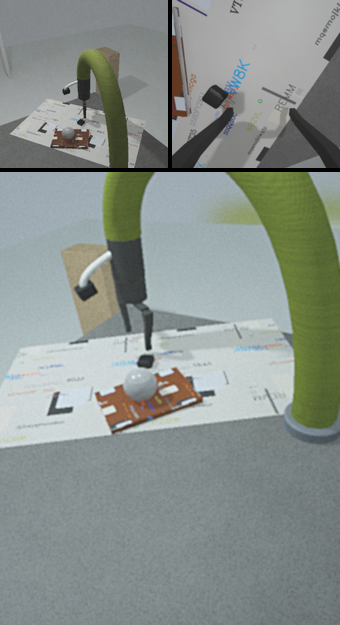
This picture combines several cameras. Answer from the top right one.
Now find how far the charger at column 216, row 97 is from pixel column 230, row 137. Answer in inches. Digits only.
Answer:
4.2
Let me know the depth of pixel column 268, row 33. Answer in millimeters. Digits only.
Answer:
128
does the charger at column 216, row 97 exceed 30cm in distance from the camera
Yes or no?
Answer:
No.
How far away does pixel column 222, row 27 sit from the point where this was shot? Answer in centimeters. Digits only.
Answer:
13.1
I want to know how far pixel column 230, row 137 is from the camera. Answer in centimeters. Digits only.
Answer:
19.1
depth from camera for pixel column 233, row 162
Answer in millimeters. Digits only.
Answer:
212
